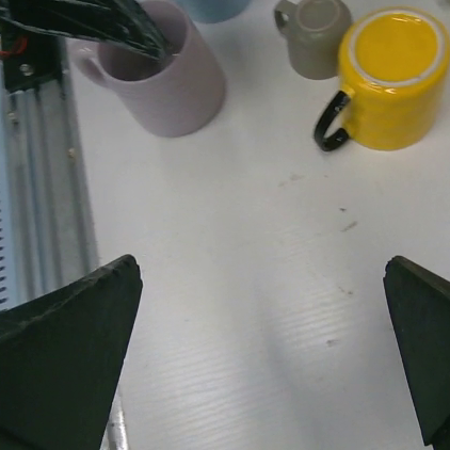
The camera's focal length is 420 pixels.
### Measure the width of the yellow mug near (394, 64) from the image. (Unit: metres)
0.082 metres wide.

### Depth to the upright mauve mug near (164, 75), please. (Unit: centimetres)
34.0 centimetres from the camera.

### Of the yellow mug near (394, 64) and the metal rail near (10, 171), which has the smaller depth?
The yellow mug is closer.

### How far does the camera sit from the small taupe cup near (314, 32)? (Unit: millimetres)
The camera is 364 millimetres from the small taupe cup near (314, 32).

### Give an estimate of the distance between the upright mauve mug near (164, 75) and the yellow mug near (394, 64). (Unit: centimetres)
~18.1 centimetres

